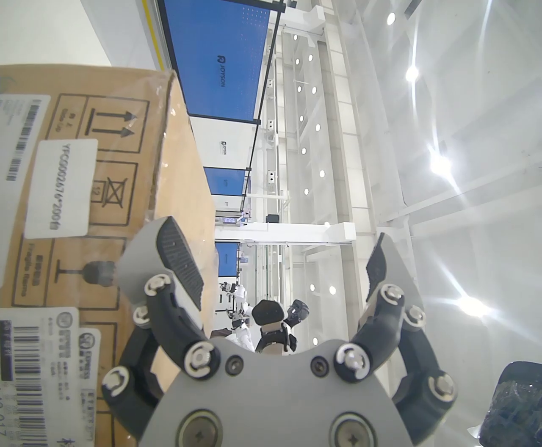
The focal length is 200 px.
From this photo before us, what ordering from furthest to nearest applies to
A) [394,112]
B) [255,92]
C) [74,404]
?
[394,112] > [255,92] > [74,404]

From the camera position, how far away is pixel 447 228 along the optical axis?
3021 millimetres

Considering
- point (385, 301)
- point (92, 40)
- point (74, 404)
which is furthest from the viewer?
point (92, 40)

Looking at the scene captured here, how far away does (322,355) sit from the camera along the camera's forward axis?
0.06 m

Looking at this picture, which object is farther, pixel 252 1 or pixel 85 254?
pixel 252 1

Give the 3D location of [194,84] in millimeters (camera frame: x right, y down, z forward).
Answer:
(-960, -1622, 2301)

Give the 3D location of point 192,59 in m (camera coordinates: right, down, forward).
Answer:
(-0.876, -1.712, 2.027)

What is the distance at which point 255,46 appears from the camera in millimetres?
1937

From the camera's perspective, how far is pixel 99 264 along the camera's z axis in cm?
12.3

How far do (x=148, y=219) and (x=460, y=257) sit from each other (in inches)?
152.83

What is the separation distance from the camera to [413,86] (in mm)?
3522

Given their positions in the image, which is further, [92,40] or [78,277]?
[92,40]

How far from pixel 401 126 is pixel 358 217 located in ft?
6.51

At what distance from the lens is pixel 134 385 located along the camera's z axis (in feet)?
0.20

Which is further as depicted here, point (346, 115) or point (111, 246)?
point (346, 115)

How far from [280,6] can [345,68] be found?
4492mm

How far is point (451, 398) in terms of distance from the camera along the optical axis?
0.06 metres

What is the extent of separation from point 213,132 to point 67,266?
330.0 cm

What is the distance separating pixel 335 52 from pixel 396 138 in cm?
322.5

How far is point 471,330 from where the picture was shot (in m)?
2.60

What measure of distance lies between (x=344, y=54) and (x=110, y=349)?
7.05 meters

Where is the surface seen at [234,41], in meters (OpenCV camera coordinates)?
(-0.409, -1.773, 1.885)

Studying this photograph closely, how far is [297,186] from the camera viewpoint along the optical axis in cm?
674.3
